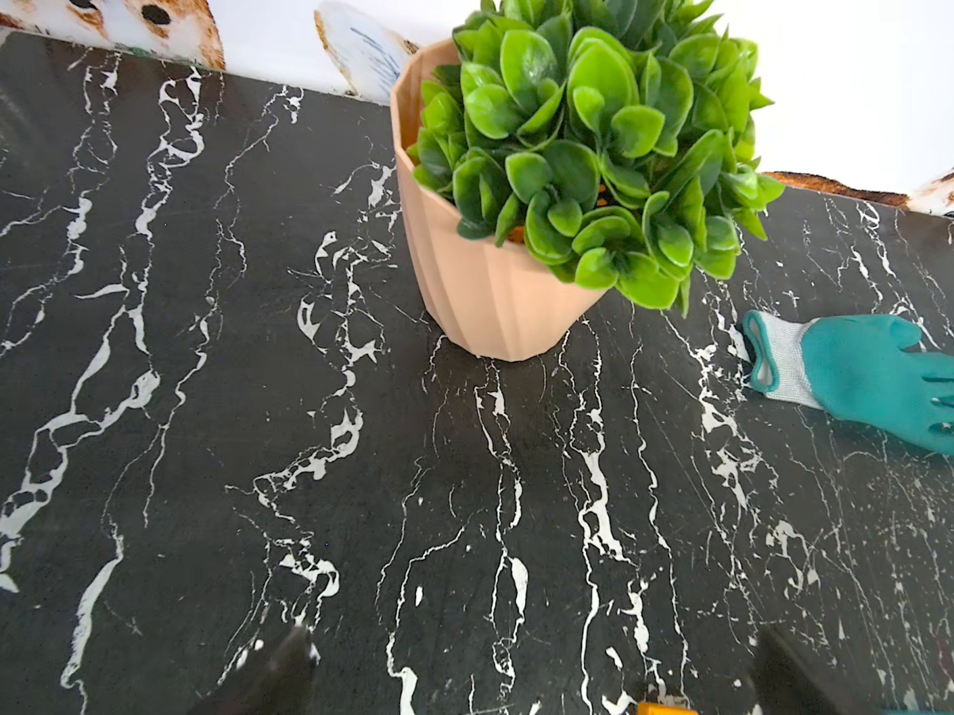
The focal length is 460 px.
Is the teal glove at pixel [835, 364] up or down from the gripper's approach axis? down
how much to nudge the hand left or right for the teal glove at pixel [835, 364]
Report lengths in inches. right: 9
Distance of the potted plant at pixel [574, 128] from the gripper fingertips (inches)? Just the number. 6
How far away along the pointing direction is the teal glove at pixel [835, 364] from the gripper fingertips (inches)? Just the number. 10
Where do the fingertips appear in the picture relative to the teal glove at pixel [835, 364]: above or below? below
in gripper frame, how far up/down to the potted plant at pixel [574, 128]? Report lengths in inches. up: 4
